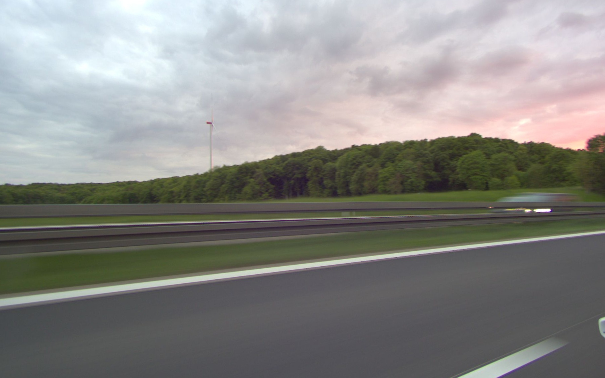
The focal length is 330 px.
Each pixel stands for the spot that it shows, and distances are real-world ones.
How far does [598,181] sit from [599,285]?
75.6 meters

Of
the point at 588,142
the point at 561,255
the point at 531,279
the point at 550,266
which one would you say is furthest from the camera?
the point at 588,142

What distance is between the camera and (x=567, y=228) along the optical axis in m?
13.5

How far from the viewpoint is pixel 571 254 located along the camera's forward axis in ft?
26.8

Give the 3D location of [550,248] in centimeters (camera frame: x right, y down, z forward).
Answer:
(680, 156, 916)

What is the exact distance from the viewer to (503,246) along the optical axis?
9149 millimetres

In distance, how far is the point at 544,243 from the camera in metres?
9.93

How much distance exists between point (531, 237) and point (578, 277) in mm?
5512

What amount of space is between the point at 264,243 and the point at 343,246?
6.58ft

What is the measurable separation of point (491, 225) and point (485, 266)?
20.5 feet

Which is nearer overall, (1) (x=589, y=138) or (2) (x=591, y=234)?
(2) (x=591, y=234)

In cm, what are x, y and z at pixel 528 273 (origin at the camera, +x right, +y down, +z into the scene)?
(417, 150, 615)

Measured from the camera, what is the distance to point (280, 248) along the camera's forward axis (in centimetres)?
762

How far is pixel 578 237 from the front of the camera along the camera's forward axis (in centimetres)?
1165

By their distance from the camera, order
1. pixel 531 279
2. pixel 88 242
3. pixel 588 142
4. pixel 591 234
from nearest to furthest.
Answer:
pixel 88 242 < pixel 531 279 < pixel 591 234 < pixel 588 142

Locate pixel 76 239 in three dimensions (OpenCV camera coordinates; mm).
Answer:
(-3699, 801, 5352)

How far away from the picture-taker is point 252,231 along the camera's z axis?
6877 millimetres

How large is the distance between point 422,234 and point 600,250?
447cm

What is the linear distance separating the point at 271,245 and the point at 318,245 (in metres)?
1.15

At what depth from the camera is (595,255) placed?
8.16 metres

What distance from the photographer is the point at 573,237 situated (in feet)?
37.2

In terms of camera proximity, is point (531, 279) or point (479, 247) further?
point (479, 247)
